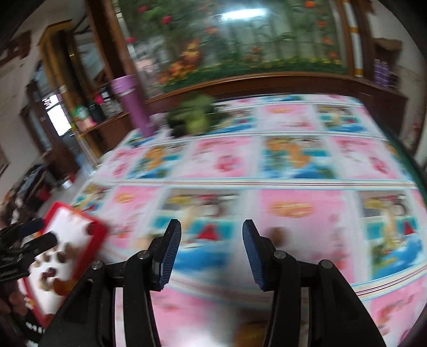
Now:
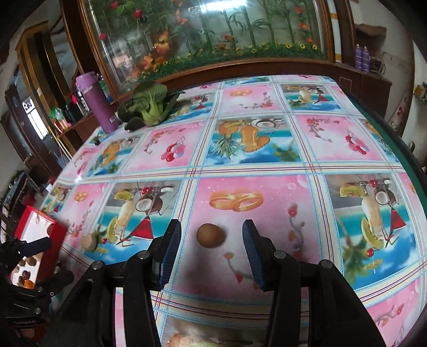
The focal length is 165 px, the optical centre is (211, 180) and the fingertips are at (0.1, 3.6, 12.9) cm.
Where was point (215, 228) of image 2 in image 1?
[275, 233]
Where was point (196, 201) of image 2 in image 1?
[256, 209]
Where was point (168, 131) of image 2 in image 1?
[217, 143]
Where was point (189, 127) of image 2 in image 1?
[238, 140]
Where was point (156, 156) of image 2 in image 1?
[210, 165]
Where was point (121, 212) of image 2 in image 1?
[182, 216]
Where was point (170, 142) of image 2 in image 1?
[222, 153]
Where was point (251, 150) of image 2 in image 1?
[297, 167]
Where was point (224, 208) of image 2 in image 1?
[281, 215]
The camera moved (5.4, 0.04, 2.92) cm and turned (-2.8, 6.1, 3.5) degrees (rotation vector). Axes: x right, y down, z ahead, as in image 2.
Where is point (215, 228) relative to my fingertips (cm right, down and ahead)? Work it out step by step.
Same point in image 1: (275, 233)
Lens distortion: too large to triangulate
Depth by eye ≈ 12.9 cm
Right of the camera = (x - centre x) × depth / focal length = (215 - 211) × 12.9 / 165 = 0.3 cm
Down from the camera = (y - centre y) × depth / focal length = (228 - 180) × 12.9 / 165 = 3.8 cm
Offset = (right, down, depth) - fingertips = (0.3, 3.8, 12.9) - (0.1, 3.6, 12.9) = (0.2, 0.2, 0.0) cm
Between the fingers? yes
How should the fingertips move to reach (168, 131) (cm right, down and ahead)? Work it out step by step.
Same point in image 1: (217, 143)
Lens distortion: too large to triangulate
Depth by eye ≈ 30.5 cm
Right of the camera ≈ -8.4 cm
Down from the camera ≈ -9.5 cm
Offset = (right, down, depth) - fingertips = (-8.4, -9.5, 30.5) - (0.1, 3.6, 12.9) = (-8.5, -13.1, 17.6) cm
Between the fingers? no
